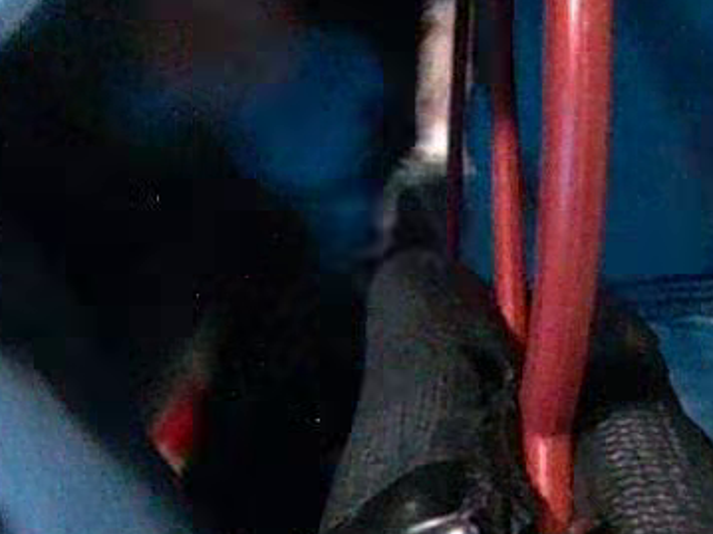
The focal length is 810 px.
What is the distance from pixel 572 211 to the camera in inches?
2.26

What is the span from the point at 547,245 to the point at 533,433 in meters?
0.017

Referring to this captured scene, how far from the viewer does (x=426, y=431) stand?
0.062 m

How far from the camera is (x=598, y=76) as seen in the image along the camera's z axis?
5.8 centimetres

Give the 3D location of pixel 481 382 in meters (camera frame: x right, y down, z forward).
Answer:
(0.011, 0.010, 0.067)

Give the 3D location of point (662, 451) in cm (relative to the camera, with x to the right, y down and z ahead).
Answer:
(2.4, 1.5, 6.1)

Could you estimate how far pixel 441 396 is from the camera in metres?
0.065

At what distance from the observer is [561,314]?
0.060m

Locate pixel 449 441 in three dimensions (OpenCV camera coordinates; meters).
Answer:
(0.007, 0.013, 0.061)

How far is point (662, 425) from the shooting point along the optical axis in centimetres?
6.3

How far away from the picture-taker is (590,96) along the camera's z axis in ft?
0.189

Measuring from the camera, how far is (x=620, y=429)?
0.063 meters

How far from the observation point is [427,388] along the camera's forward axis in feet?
0.218
